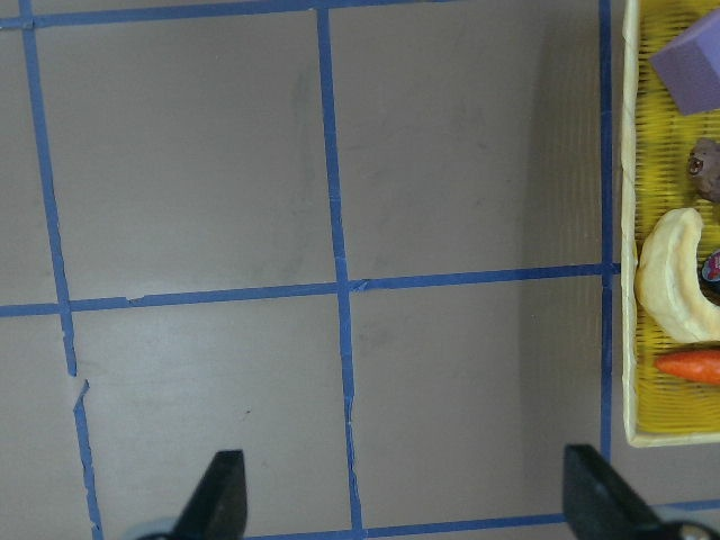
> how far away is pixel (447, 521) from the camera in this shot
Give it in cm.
Close to 50.1 cm.
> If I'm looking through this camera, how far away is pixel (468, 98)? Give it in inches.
Somewhere near 17.4 in.
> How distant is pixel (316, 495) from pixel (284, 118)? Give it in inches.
The distance is about 13.6 in.
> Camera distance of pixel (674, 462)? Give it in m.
About 0.498 m.
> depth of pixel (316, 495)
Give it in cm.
The camera is 49.4 cm from pixel (316, 495).
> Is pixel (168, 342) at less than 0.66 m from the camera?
Yes.
